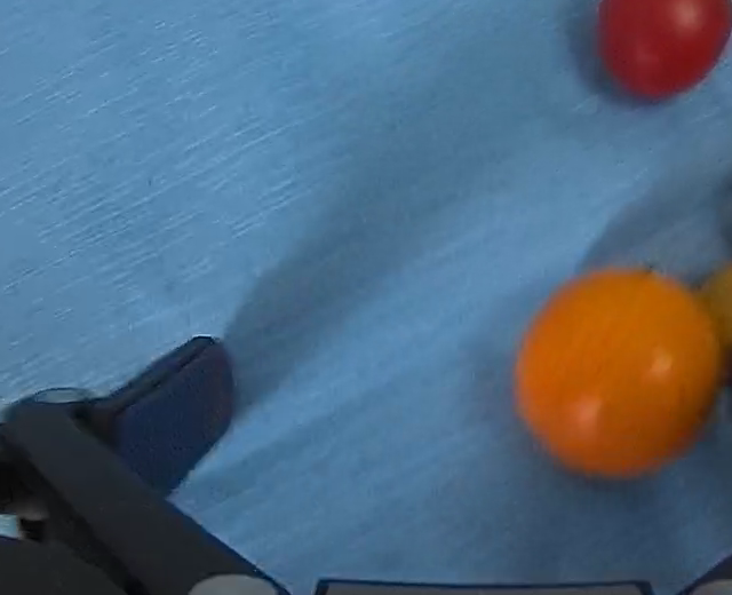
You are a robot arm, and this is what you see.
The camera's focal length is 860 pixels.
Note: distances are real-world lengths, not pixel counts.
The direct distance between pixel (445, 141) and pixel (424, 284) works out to 3.1 cm.
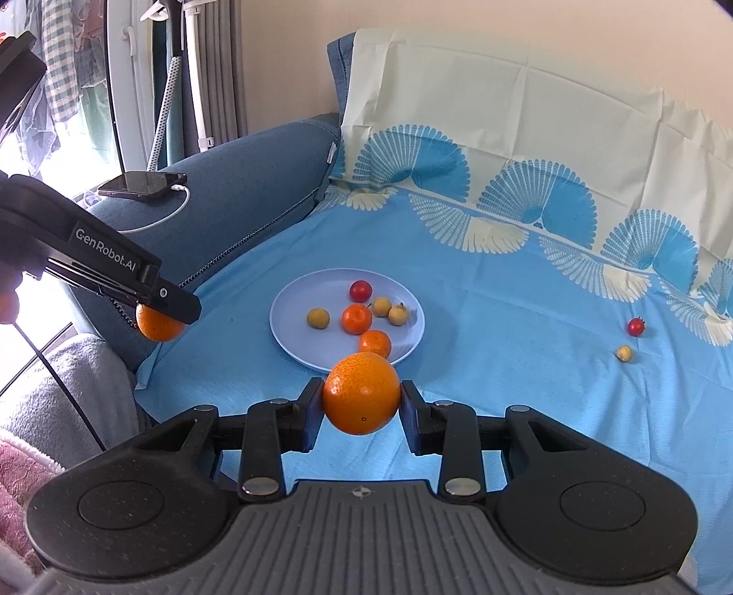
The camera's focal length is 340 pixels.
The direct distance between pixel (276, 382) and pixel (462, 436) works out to 31.9 cm.
